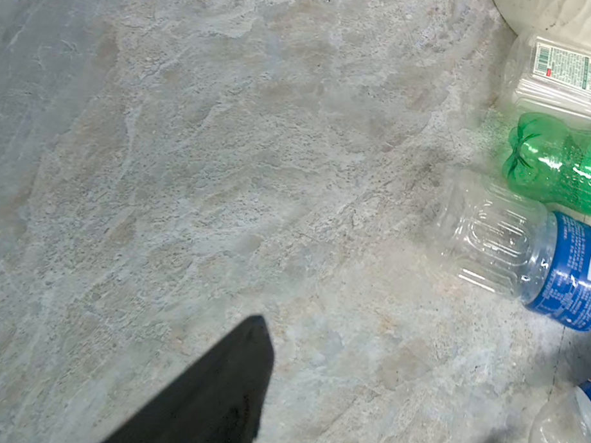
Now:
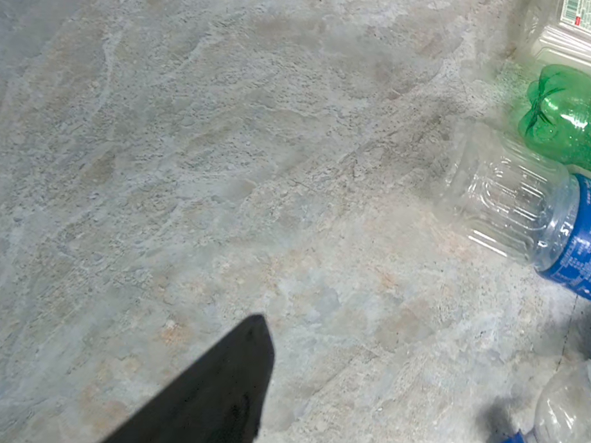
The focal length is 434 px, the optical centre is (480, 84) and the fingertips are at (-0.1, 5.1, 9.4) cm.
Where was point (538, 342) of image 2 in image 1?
[529, 373]
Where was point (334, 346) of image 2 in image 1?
[338, 387]
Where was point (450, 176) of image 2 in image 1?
[440, 220]
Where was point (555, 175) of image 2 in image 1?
[535, 214]
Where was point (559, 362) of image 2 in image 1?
[550, 391]
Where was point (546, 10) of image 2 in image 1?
[521, 63]
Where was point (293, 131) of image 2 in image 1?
[297, 187]
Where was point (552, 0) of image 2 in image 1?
[526, 53]
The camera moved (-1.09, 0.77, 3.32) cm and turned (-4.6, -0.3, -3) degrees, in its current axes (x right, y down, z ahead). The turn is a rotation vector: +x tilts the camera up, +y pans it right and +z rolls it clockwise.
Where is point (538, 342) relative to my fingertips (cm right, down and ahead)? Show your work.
Same point in image 1: (529, 373)
Lens distortion: small, but non-square pixels can throw off triangulation
Depth ~ 28.2 cm
Right of the camera ~ 3.8 cm
Down from the camera ~ 15.7 cm
Offset = (right, down, depth) - fingertips = (3.8, 15.7, 28.2) - (-0.1, 5.1, 9.4) = (3.9, 10.6, 18.8) cm
If I closed now, would that point be between the fingertips? no
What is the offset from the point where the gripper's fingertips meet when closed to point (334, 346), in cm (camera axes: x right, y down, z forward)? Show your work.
Same point in image 1: (338, 387)
Lens distortion: small, but non-square pixels can throw off triangulation
Depth ~ 25.4 cm
Right of the camera ~ -8.5 cm
Down from the camera ~ 14.3 cm
Offset = (right, down, depth) - fingertips = (-8.5, 14.3, 25.4) - (-0.1, 5.1, 9.4) = (-8.4, 9.2, 16.0) cm
If I closed now, would that point be between the fingertips? no
